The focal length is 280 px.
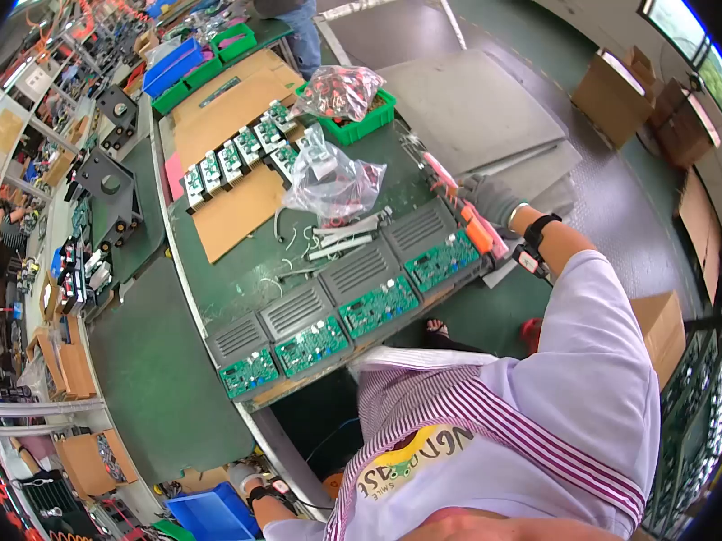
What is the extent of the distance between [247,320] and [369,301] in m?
0.265

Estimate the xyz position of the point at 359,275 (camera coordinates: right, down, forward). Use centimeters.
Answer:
(-0.4, 1.0, 55.3)

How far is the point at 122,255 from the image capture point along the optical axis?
0.672 meters

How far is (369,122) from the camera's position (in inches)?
24.19

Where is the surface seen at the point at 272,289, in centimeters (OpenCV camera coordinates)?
(-19.7, 4.4, 60.0)

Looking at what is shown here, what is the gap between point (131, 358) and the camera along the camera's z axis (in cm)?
56.9

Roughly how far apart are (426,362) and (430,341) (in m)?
0.772

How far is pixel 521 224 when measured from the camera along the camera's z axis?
387 mm

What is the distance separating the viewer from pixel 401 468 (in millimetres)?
232

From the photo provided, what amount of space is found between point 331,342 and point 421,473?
32.7 cm

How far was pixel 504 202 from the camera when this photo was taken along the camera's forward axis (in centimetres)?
42.7

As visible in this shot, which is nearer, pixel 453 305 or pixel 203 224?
pixel 203 224

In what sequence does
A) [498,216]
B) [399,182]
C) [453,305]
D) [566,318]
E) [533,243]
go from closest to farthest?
[566,318] → [533,243] → [498,216] → [399,182] → [453,305]

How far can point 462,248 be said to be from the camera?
519mm

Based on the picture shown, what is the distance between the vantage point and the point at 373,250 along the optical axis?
1.854 ft

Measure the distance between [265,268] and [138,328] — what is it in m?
0.460

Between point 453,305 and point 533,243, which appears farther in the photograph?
point 453,305

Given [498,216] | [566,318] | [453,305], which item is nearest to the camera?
[566,318]

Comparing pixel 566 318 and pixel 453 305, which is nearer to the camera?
pixel 566 318

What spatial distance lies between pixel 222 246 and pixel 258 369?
315 mm

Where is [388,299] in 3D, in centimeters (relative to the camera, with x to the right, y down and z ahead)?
(5.1, 5.5, 51.6)

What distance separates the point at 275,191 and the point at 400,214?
0.311m

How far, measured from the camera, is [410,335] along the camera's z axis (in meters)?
1.245
